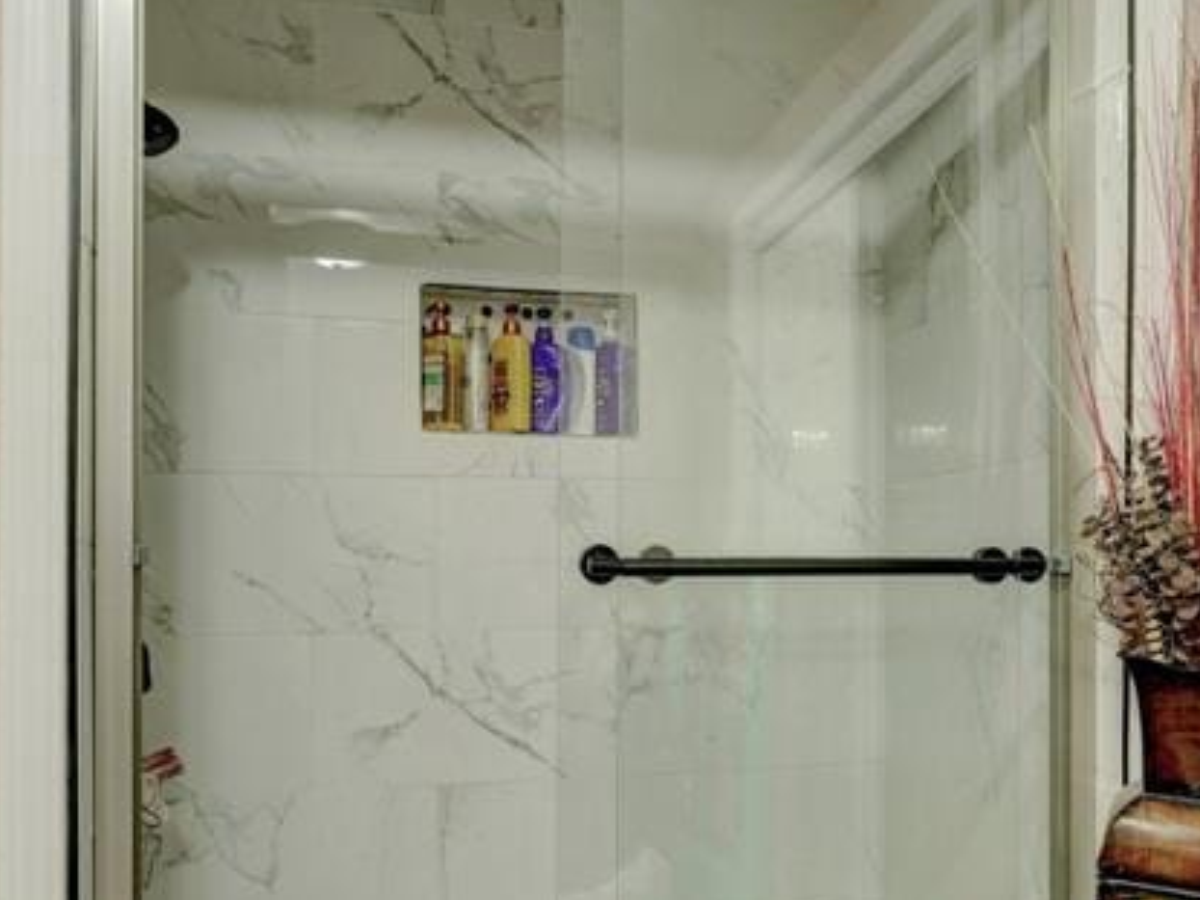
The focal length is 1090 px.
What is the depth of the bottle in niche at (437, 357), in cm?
203.9
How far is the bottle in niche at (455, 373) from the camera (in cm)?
204.3
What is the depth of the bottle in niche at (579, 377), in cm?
179.2
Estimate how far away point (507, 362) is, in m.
2.035
